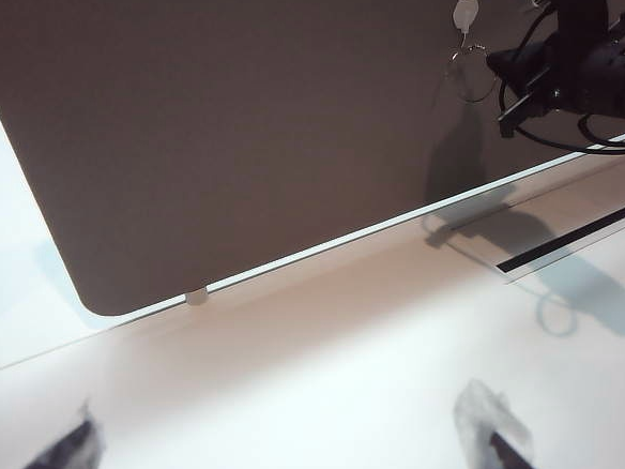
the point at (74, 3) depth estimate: 12.6 inches
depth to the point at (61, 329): 19.6 inches
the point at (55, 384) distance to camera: 17.6 inches
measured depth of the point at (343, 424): 16.0 inches
